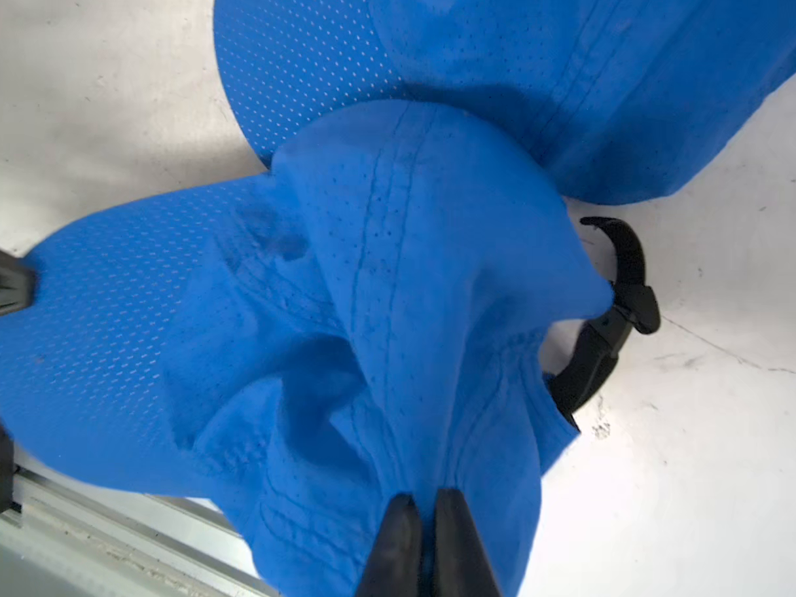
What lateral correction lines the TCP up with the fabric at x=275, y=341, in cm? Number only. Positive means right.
-5.3
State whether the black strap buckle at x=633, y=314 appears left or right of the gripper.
right
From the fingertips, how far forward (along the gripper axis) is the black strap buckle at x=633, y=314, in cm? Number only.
9.2
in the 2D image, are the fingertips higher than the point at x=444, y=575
yes
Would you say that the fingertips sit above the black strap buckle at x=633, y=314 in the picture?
no
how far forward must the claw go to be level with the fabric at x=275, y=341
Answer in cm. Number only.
6.2
